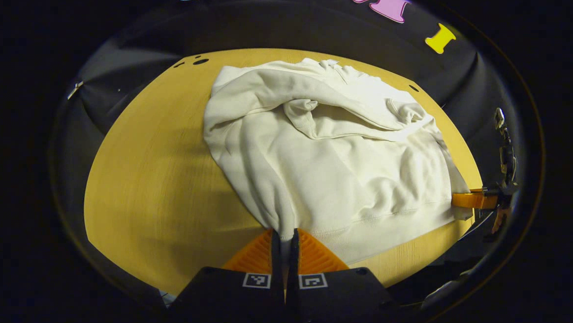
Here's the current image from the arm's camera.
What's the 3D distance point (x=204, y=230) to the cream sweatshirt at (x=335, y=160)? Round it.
16 cm
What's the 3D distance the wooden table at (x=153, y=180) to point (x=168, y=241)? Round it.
9 cm
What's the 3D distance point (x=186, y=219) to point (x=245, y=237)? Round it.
7 cm
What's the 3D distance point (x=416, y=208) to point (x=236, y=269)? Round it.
19 cm
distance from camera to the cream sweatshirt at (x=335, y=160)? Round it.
17 cm
